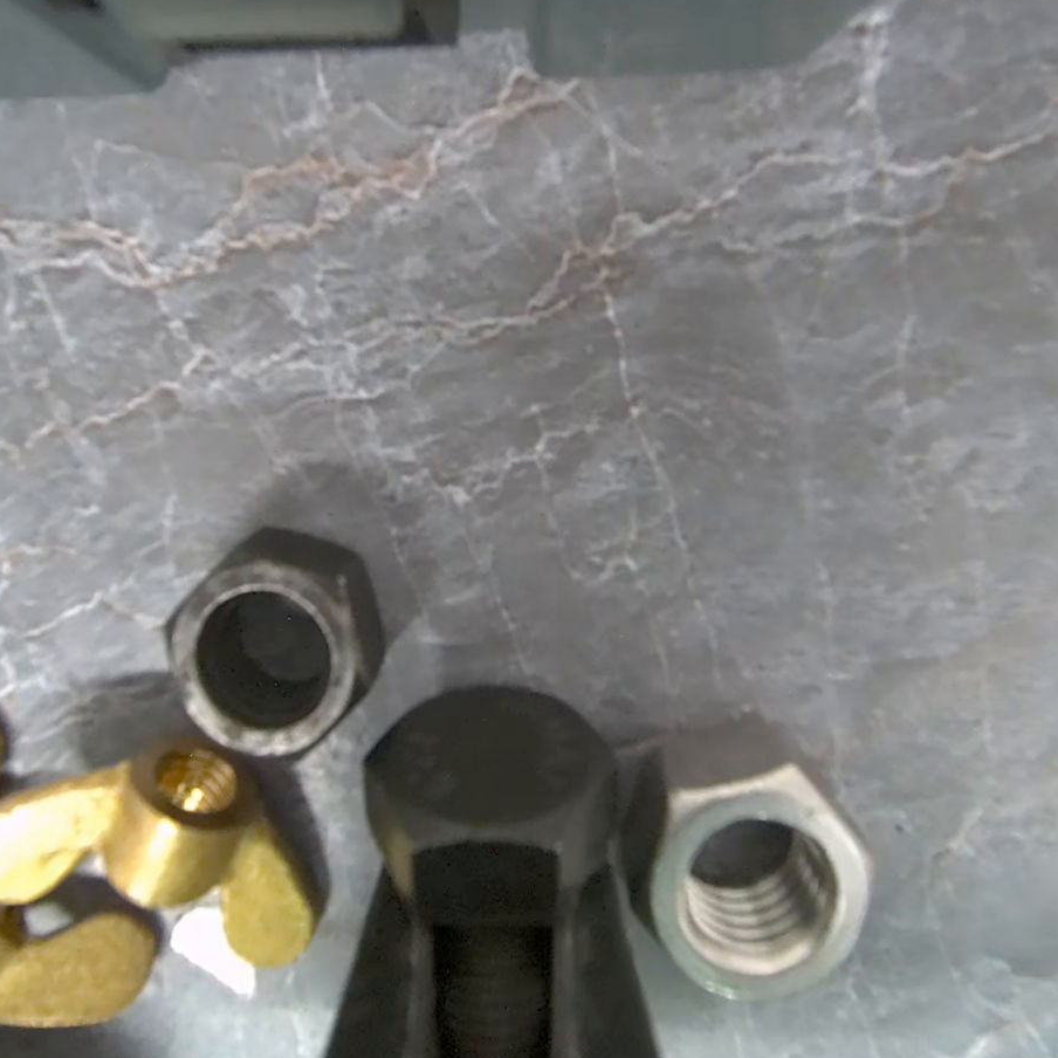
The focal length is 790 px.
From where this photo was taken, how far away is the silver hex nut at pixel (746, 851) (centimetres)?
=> 9.5 centimetres
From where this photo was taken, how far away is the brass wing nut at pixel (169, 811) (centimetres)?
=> 8.5 centimetres
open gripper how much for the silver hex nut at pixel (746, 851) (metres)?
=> 0.024 metres
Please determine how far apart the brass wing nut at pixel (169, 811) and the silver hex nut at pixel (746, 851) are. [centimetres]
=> 6.7 centimetres
